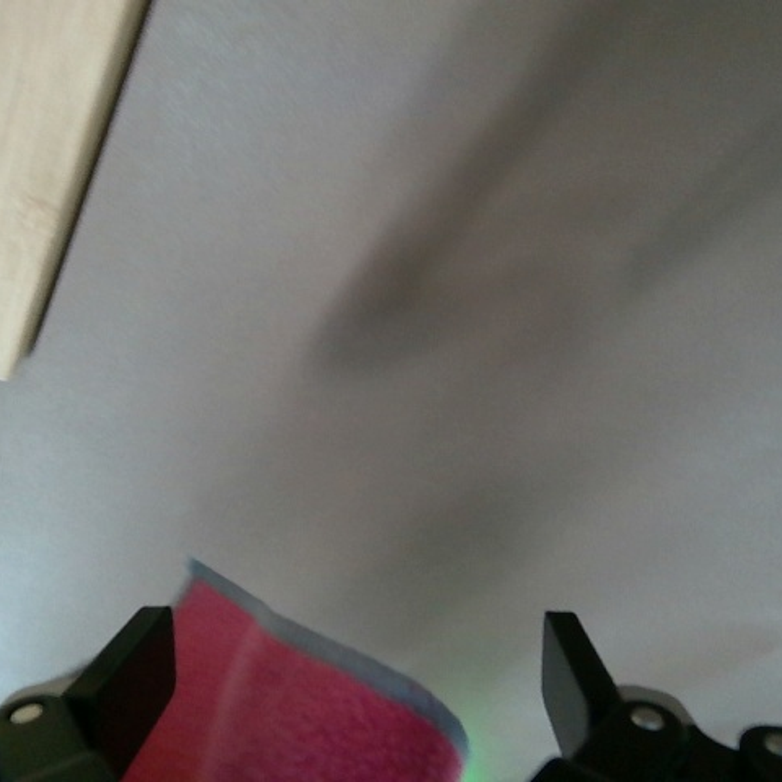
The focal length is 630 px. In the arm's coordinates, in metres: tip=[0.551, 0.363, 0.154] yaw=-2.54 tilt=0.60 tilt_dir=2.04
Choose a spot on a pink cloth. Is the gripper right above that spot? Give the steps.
Pink cloth: at (276, 704)
Where the gripper would land: (406, 303)
Gap right in the image ~ -0.026 m
Gap up in the image ~ -0.033 m
Image right, in the arm's axes = (cos(yaw), sin(yaw)) = (cos(-2.54), sin(-2.54)) = (-0.824, -0.566)
Image up, in the arm's axes = (-sin(yaw), cos(yaw)) = (0.566, -0.824)
Move = gap right * image right + gap up * image up = -0.026 * (-0.824, -0.566) + (-0.033) * (0.566, -0.824) = (0.003, 0.042) m
Goal = tip + move = (0.551, 0.363) + (0.003, 0.042) = (0.554, 0.405) m
Distance to move = sqrt(0.003**2 + 0.042**2) = 0.042 m
Lined up (within 0.02 m)? 0.042 >= 0.02, so no
